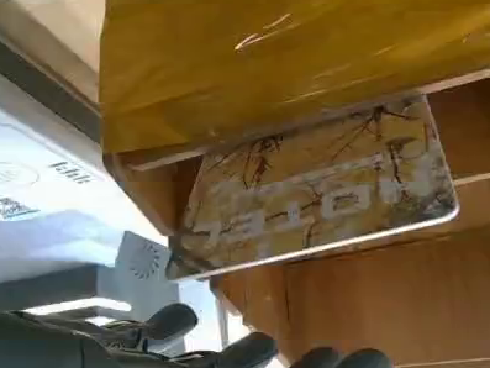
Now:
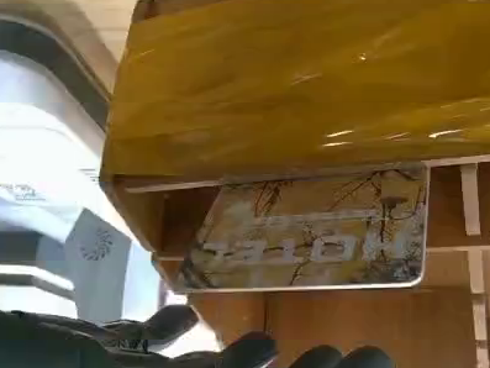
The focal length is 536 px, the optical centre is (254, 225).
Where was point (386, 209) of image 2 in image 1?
moved
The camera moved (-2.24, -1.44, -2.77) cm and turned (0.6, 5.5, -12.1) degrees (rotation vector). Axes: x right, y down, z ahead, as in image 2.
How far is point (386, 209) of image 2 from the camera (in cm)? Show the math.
Same point in image 1: it moved, so can't triangulate
Depth ≈ 11.8 cm
